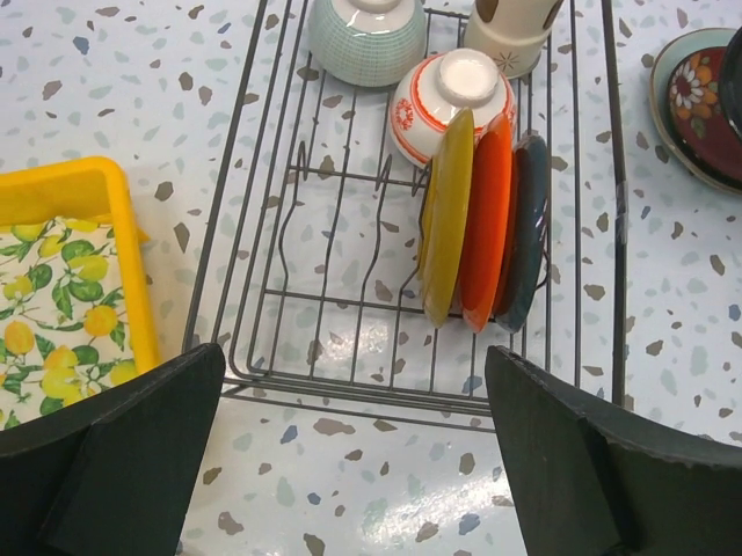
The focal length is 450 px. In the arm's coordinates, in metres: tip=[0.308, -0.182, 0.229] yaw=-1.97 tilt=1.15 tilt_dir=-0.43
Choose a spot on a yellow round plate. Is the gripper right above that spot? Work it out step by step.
Yellow round plate: pixel (446, 202)
Where the gripper would land: (343, 397)
Offset right in the image ≈ 0.053 m
Offset up in the image ≈ 0.098 m
Image right, in the arm's axes = (cos(yaw), sin(yaw)) = (cos(-1.97), sin(-1.97)) = (-0.389, -0.921)
Image up, in the arm's axes = (-sin(yaw), cos(yaw)) = (0.921, -0.389)
Move = offset right × image right + offset up × image up = 0.053 × (-0.389, -0.921) + 0.098 × (0.921, -0.389) = (0.070, -0.087) m
Target = tip + move = (0.308, -0.182) + (0.070, -0.087) = (0.378, -0.269) m
Distance to move = √(0.070² + (-0.087)²) = 0.112 m
Lined up (within 0.02 m)? 0.112 ≥ 0.02, so no
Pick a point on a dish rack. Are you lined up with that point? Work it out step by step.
Dish rack: pixel (307, 295)
Where the gripper would land: (343, 397)
Offset right in the image ≈ -0.032 m
Offset up in the image ≈ 0.080 m
Image right, in the arm's axes = (cos(yaw), sin(yaw)) = (cos(-1.97), sin(-1.97)) = (-0.389, -0.921)
Image up, in the arm's axes = (-sin(yaw), cos(yaw)) = (0.921, -0.389)
Move = offset right × image right + offset up × image up = -0.032 × (-0.389, -0.921) + 0.080 × (0.921, -0.389) = (0.086, -0.002) m
Target = tip + move = (0.308, -0.182) + (0.086, -0.002) = (0.394, -0.184) m
Distance to move = √(0.086² + (-0.002)²) = 0.086 m
Lined up (within 0.02 m)? 0.086 ≥ 0.02, so no
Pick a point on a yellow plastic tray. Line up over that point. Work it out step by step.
Yellow plastic tray: pixel (86, 188)
Where the gripper would land: (343, 397)
Offset right in the image ≈ -0.196 m
Offset up in the image ≈ 0.145 m
Image right, in the arm's axes = (cos(yaw), sin(yaw)) = (cos(-1.97), sin(-1.97)) = (-0.389, -0.921)
Image up, in the arm's axes = (-sin(yaw), cos(yaw)) = (0.921, -0.389)
Move = offset right × image right + offset up × image up = -0.196 × (-0.389, -0.921) + 0.145 × (0.921, -0.389) = (0.210, 0.124) m
Target = tip + move = (0.308, -0.182) + (0.210, 0.124) = (0.518, -0.058) m
Distance to move = √(0.210² + 0.124²) = 0.244 m
Already lined up (within 0.02 m)? 0.244 ≥ 0.02, so no
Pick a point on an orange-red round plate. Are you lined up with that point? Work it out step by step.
Orange-red round plate: pixel (480, 271)
Where the gripper would land: (343, 397)
Offset right in the image ≈ 0.077 m
Offset up in the image ≈ 0.065 m
Image right, in the arm's axes = (cos(yaw), sin(yaw)) = (cos(-1.97), sin(-1.97)) = (-0.389, -0.921)
Image up, in the arm's axes = (-sin(yaw), cos(yaw)) = (0.921, -0.389)
Move = offset right × image right + offset up × image up = 0.077 × (-0.389, -0.921) + 0.065 × (0.921, -0.389) = (0.030, -0.096) m
Target = tip + move = (0.308, -0.182) + (0.030, -0.096) = (0.338, -0.278) m
Distance to move = √(0.030² + (-0.096)²) = 0.101 m
Lined up (within 0.02 m)? 0.101 ≥ 0.02, so no
